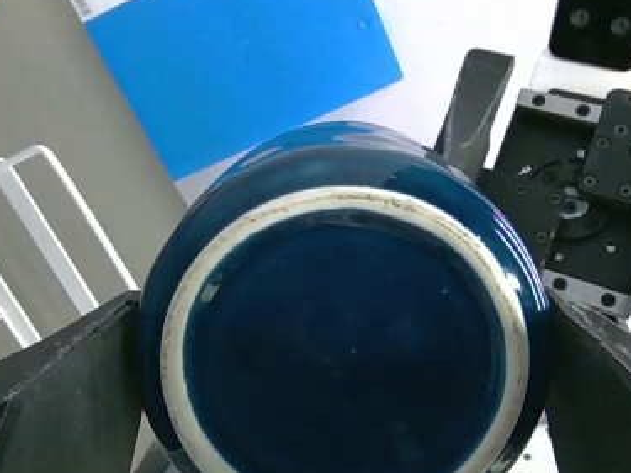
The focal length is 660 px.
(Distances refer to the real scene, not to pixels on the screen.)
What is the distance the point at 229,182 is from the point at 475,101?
0.180m

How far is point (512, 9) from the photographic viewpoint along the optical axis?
0.682 meters

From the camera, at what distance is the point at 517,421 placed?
4.89 inches

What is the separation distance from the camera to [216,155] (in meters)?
0.760

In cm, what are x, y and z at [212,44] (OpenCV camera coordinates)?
(-11.2, -21.0, 71.7)

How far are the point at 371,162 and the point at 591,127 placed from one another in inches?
7.86

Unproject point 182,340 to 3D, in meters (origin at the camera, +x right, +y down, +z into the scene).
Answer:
(-0.024, 0.019, 0.123)

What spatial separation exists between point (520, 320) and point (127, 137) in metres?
0.651

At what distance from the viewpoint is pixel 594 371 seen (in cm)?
10.6

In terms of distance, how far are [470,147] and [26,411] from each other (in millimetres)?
204

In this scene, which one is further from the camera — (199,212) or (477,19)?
(477,19)

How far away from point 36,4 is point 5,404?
66.4cm

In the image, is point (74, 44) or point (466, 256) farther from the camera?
point (74, 44)

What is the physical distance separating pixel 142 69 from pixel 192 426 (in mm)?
667

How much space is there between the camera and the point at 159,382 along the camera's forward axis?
12.9 cm

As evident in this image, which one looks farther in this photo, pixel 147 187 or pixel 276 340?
pixel 147 187

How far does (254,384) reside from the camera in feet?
0.414

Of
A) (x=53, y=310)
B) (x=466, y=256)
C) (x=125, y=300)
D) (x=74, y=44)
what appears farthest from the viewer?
(x=74, y=44)

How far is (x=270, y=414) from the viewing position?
12.7 centimetres

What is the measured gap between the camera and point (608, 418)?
10.1cm

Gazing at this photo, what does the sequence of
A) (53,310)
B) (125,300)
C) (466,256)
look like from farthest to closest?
(53,310) > (125,300) > (466,256)

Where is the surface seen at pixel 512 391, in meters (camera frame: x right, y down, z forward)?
(0.037, 0.029, 0.122)

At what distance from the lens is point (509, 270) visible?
118 mm
